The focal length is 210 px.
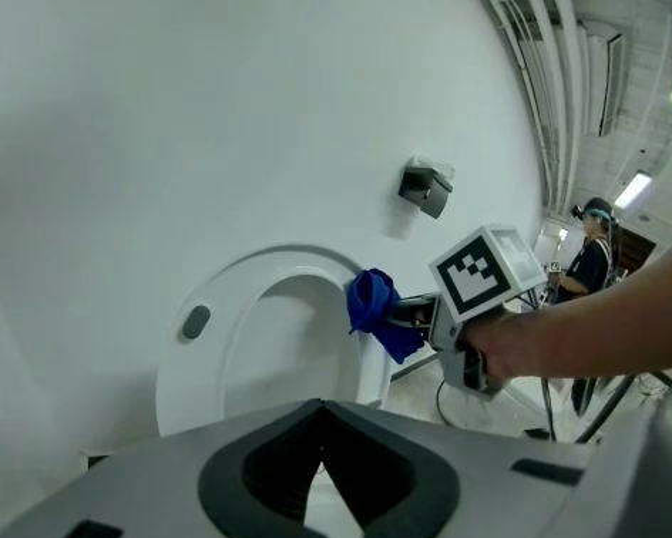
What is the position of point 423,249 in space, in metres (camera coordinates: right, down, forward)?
(0.378, -0.087, 0.907)

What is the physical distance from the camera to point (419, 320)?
24.3 cm

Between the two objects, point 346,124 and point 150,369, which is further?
point 346,124

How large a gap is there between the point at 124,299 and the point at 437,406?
151.2 centimetres

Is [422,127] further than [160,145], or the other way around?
[422,127]

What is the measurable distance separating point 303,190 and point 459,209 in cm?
85.6

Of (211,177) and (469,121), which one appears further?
(469,121)

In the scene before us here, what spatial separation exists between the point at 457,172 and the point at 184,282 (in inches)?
44.30

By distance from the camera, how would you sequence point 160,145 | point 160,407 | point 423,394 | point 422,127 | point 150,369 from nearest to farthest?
point 160,407 → point 160,145 → point 150,369 → point 422,127 → point 423,394

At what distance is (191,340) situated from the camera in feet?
0.630

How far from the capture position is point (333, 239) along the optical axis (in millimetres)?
612

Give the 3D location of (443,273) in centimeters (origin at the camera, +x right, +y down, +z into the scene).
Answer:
(10.2, 0.3, 19.4)

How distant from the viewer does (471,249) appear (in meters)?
0.175

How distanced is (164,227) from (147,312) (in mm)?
191

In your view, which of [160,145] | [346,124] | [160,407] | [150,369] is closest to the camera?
[160,407]

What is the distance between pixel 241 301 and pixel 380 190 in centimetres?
57.5

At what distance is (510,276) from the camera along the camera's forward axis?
0.490 ft

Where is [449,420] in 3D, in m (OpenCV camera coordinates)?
(0.661, 0.834, 0.970)

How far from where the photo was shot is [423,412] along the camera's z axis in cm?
107.9

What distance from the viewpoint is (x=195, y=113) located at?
32.2 cm

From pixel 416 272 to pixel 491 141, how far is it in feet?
3.192

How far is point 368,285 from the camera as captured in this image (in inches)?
12.22

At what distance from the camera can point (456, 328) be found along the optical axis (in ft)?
0.612
